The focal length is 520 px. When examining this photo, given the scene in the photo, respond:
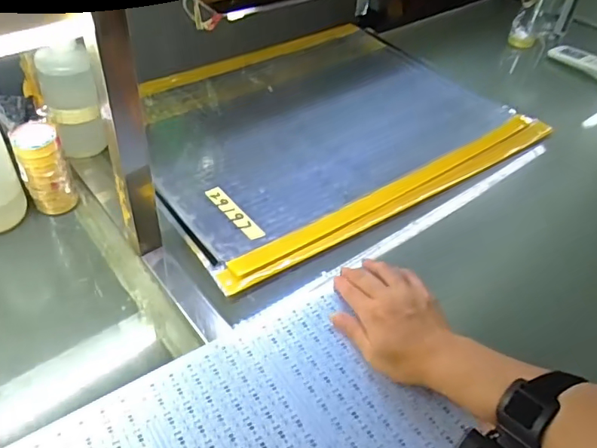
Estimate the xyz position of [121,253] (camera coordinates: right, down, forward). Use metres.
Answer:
(-0.200, 0.033, 0.583)

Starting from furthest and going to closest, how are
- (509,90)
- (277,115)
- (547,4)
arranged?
(509,90)
(547,4)
(277,115)

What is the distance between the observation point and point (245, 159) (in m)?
0.732

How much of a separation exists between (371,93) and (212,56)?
0.333 meters

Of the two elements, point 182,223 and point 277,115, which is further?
point 277,115

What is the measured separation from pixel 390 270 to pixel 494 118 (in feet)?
1.448

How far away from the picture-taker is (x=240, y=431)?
451mm

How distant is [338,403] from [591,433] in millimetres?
202

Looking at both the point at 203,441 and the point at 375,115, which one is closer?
the point at 203,441

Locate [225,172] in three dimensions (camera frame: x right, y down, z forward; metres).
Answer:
(-0.099, -0.070, 0.703)

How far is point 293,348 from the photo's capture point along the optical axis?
516 millimetres

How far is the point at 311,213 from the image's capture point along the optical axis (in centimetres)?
65.2

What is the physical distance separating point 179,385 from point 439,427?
23.8 centimetres

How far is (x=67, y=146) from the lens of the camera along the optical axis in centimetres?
67.3

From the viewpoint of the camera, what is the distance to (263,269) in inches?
22.86

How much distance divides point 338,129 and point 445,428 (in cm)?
47.0

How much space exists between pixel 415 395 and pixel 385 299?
0.092m

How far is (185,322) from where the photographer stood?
529 mm

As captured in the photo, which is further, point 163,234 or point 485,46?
point 485,46

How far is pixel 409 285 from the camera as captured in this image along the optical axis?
1.722 feet

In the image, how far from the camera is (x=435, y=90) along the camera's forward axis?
904mm

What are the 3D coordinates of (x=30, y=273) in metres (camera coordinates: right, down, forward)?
(-0.347, 0.064, 0.662)

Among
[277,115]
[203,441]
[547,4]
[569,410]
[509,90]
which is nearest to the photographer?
[569,410]
